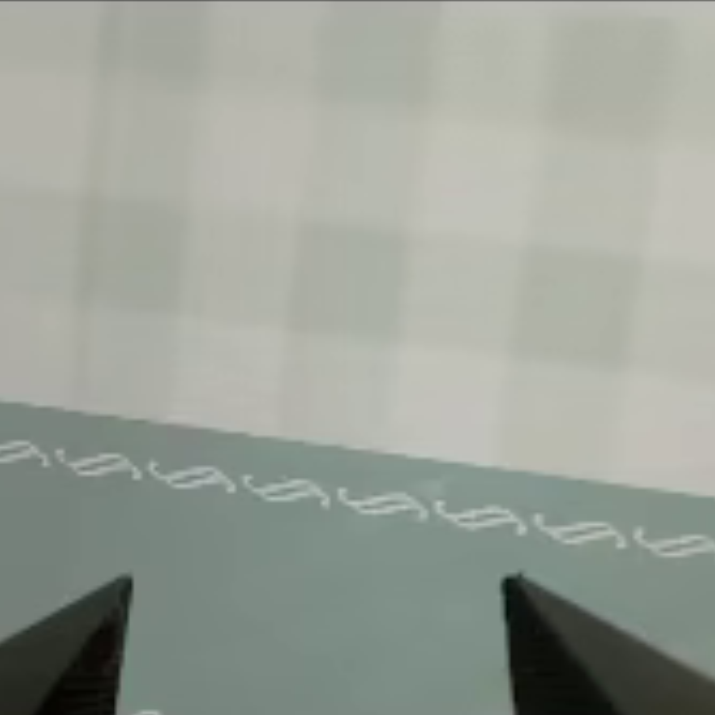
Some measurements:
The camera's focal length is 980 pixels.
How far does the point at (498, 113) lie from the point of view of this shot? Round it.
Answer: ~14in
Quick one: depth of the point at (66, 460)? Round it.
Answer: ~14in
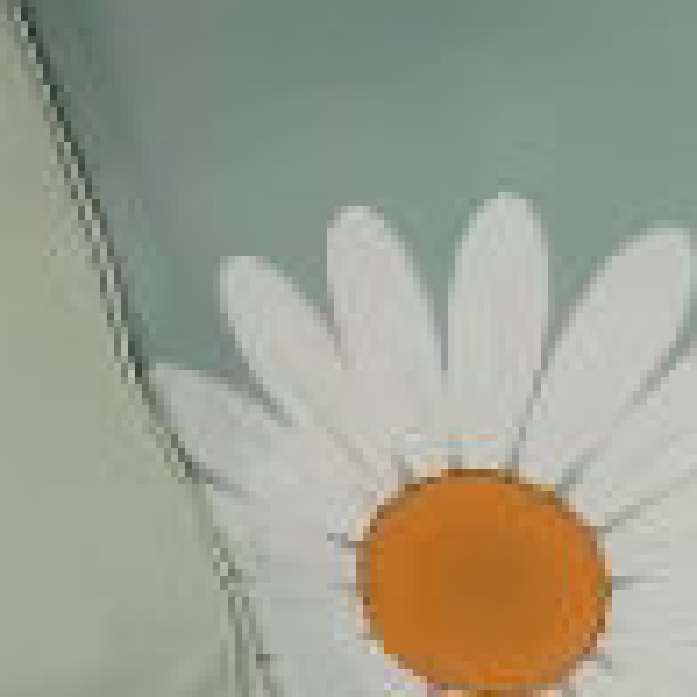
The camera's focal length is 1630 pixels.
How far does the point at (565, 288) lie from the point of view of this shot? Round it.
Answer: ~10in
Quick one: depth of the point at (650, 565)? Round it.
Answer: ~10in
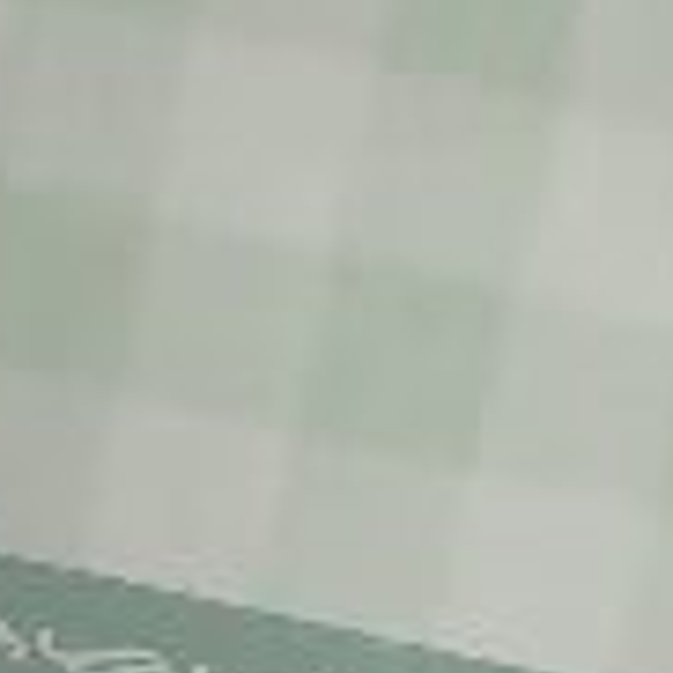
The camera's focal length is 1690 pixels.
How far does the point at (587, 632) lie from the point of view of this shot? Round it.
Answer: ~15in
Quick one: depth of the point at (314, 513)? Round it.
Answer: ~15in
